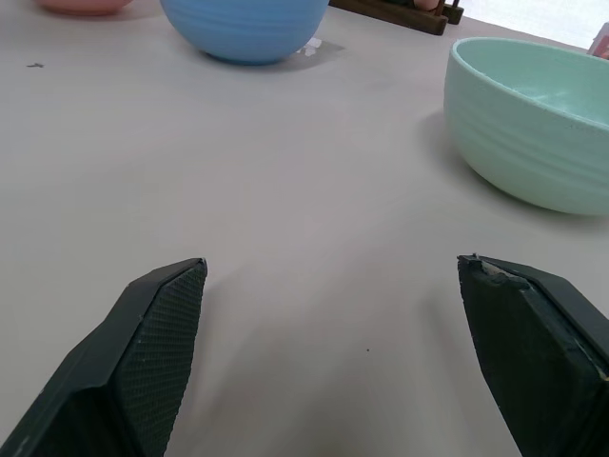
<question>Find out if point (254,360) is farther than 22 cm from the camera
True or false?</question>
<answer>false</answer>
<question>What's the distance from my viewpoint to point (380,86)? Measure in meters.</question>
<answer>0.304 m</answer>
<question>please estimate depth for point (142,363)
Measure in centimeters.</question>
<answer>6.4 cm</answer>
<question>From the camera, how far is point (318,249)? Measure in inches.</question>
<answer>5.7 in</answer>
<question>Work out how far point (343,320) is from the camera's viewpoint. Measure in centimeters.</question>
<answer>12.2 cm</answer>
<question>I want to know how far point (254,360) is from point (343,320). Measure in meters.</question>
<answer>0.032 m</answer>
